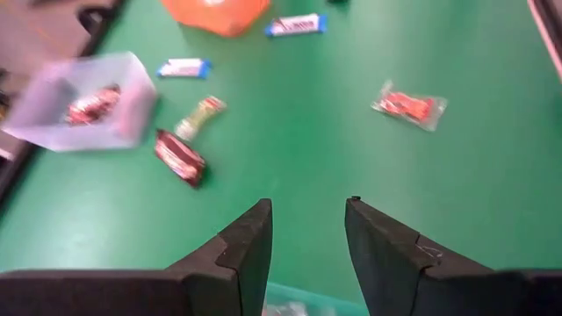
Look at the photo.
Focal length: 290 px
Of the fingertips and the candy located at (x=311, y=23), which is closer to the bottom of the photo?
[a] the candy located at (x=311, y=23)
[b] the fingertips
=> [b] the fingertips
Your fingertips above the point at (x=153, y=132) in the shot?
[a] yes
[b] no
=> [b] no
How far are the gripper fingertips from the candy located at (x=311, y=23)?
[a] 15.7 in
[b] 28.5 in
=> [a] 15.7 in
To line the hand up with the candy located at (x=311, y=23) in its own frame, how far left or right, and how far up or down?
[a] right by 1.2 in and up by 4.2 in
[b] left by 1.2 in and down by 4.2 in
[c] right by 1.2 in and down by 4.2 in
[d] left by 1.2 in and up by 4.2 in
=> [a] right by 1.2 in and up by 4.2 in
